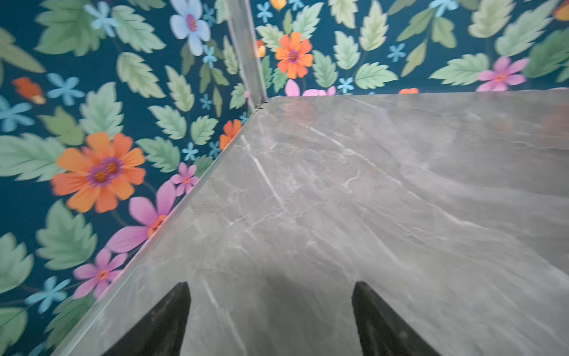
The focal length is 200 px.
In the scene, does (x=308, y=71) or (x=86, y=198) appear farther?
(x=308, y=71)

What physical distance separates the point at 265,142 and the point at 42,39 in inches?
11.11

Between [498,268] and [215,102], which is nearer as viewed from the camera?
[498,268]

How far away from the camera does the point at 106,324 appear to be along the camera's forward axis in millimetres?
196

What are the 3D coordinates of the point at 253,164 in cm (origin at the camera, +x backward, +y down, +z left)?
(-32.4, -2.3, 3.3)

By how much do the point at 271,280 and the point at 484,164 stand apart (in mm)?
280

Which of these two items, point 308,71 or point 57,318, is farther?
point 308,71

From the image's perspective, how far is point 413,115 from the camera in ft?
1.082

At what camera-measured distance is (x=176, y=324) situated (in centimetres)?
8.0

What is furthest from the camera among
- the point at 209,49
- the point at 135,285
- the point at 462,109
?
the point at 209,49

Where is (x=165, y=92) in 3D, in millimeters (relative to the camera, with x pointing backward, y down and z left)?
(-328, -136, 178)

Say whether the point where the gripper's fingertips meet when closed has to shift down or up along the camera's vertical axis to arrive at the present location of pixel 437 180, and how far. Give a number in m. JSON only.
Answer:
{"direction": "up", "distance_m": 0.050}

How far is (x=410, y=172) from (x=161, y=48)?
40.2 cm

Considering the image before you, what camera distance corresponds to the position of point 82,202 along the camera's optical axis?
0.810 feet

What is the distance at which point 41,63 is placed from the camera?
0.671 ft

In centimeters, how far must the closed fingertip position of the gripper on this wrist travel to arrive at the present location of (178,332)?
4.1

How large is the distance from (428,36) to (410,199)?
0.312 metres

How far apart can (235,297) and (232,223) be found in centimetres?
8.2

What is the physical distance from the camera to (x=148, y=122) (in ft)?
1.016

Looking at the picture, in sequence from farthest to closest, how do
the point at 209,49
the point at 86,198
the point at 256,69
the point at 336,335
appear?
the point at 256,69 → the point at 209,49 → the point at 86,198 → the point at 336,335

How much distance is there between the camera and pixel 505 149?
0.244 metres

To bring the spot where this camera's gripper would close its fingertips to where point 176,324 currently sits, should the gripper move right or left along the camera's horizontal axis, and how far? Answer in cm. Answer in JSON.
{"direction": "left", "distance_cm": 3.8}

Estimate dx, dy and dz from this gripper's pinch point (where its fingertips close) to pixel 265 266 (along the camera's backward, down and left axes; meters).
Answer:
(-0.110, 0.032, 0.007)

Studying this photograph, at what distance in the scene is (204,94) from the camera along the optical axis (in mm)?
403

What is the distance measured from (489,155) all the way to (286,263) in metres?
0.277

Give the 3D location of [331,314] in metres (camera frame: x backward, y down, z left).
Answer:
(-0.165, 0.104, -0.049)

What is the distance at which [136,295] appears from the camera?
0.210 m
